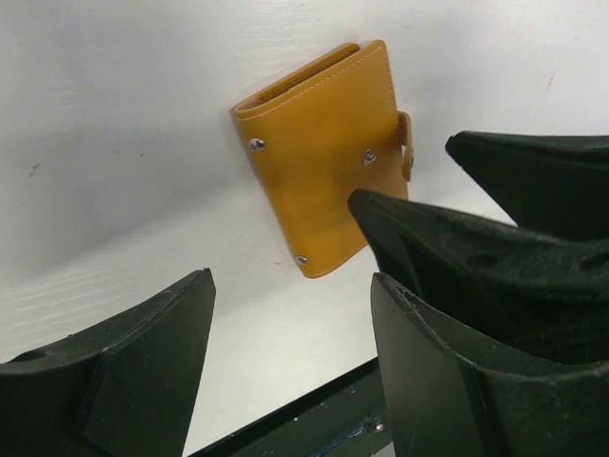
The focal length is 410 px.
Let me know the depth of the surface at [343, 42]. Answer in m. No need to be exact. About 0.19 metres
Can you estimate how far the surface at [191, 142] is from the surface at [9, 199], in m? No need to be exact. About 0.07 metres
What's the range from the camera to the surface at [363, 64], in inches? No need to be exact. About 7 inches
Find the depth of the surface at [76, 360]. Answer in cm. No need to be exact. About 7 centimetres
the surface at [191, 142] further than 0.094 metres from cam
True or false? True
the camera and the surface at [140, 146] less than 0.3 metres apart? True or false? True
